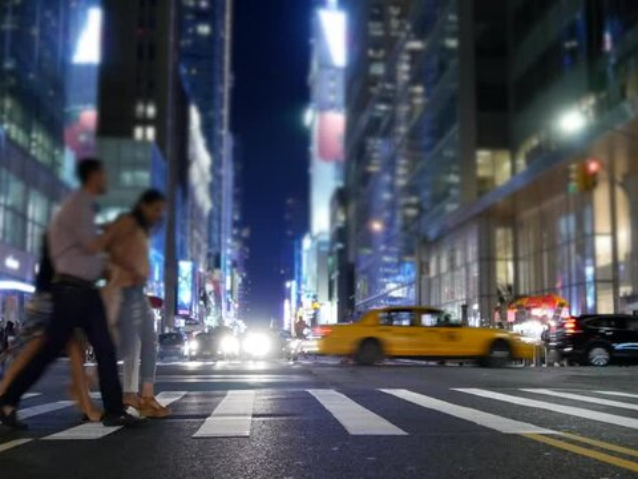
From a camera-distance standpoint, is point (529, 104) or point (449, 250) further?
point (449, 250)

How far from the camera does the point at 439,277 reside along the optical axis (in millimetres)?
60532

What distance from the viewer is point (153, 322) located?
7.83 meters

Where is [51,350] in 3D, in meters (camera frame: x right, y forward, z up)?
(-1.98, 6.16, -0.82)

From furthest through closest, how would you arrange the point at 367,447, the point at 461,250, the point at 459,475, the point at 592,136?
1. the point at 461,250
2. the point at 592,136
3. the point at 367,447
4. the point at 459,475

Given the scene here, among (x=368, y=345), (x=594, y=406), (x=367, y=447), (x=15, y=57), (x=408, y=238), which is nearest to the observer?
(x=367, y=447)

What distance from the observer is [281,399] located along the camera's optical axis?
9.30 metres

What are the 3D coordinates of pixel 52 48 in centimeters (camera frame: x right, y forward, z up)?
(-1670, 5216, 1196)

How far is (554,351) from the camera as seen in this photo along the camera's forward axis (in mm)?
23450

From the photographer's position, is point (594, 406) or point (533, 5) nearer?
point (594, 406)

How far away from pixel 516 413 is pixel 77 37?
57.4 meters

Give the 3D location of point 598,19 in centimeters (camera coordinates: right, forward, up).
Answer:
(1290, 3930, 1015)

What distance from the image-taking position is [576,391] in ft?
36.3

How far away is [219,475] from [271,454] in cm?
73

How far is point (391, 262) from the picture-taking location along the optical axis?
77160mm

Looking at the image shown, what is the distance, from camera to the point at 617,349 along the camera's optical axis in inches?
894

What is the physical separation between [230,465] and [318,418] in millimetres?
2466

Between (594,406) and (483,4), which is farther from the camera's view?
(483,4)

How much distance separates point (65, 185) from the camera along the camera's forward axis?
57.2m

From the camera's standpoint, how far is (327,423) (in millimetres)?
6827

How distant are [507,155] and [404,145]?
18913 mm

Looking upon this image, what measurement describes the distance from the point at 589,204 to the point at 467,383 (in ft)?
96.5

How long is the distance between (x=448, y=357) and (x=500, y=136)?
31.7 meters
